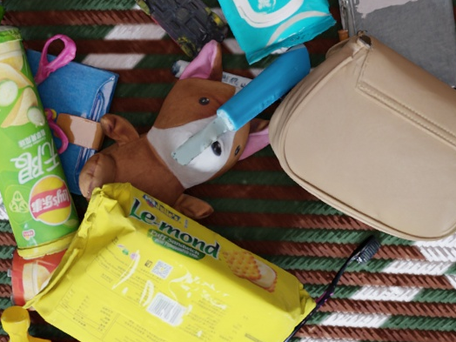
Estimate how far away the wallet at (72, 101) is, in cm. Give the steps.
Opposite edges: (74, 61), (74, 195)
True size across the view ≈ 14.1 cm
Apparent size = 195 - 61 = 134 px
Focal length ≈ 800 px
Depth = focal length * true size / apparent size = 800 * 14.1 / 134 = 84.2 cm
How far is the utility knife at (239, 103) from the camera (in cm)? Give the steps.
Opposite edges: (180, 164), (308, 52)
True size across the view ≈ 15.9 cm
Apparent size = sqrt((308 - 180)^2 + (164 - 52)^2) = 170 px
Depth = focal length * true size / apparent size = 800 * 15.9 / 170 = 74.8 cm
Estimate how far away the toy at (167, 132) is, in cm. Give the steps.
Opposite edges: (84, 196), (237, 90)
True size across the view ≈ 18.3 cm
Apparent size = sqrt((237 - 84)^2 + (196 - 90)^2) = 186 px
Depth = focal length * true size / apparent size = 800 * 18.3 / 186 = 78.7 cm
